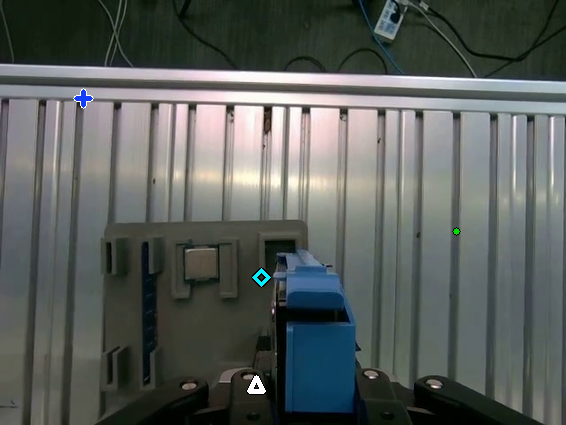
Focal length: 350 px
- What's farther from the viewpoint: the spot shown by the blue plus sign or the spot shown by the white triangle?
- The spot shown by the blue plus sign.
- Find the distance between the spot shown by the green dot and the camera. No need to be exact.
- 0.37 m.
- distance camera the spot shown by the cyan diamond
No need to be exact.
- 0.35 m.
